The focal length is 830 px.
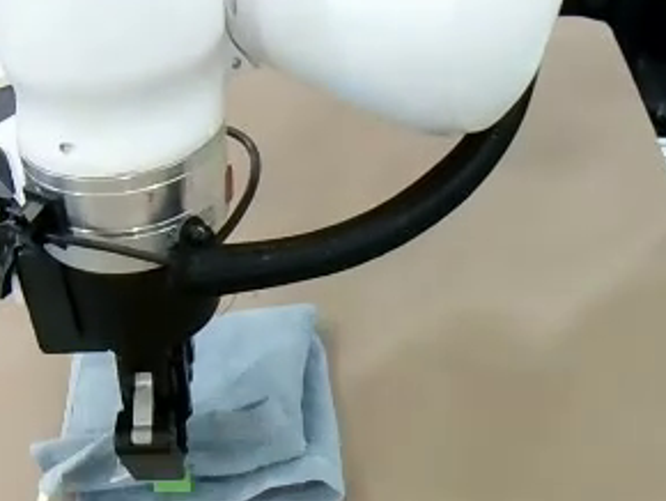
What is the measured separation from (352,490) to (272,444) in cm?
6.2

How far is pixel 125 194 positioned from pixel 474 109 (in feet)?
0.439

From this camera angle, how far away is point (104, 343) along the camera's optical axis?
0.376m

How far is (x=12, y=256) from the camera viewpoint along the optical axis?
35.4 centimetres

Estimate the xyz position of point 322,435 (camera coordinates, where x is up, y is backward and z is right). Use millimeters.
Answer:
(-116, -518, -7)

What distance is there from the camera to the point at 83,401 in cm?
56.2

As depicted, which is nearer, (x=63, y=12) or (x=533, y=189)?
(x=63, y=12)

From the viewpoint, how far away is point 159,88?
295mm

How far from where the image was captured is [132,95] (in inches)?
11.51

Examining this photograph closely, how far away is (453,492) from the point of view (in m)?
0.477

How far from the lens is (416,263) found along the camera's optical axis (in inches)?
25.18

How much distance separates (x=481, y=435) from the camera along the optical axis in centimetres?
50.9

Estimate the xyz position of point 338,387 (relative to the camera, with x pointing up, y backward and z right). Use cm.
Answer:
(-9.1, -55.2, 0.3)

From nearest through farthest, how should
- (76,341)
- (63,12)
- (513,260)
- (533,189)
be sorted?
(63,12) → (76,341) → (513,260) → (533,189)

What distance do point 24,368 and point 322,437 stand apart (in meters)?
0.240

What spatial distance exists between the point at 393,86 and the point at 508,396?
298mm

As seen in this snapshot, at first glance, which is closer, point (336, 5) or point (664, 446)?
point (336, 5)

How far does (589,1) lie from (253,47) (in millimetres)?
1858

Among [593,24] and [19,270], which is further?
[593,24]

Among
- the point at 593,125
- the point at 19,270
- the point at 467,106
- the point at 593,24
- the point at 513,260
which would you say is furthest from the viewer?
the point at 593,24

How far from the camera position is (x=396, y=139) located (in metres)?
0.783

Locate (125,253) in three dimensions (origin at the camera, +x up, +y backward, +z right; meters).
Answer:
(0.000, -0.329, -0.084)

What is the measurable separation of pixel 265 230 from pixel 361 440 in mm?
232
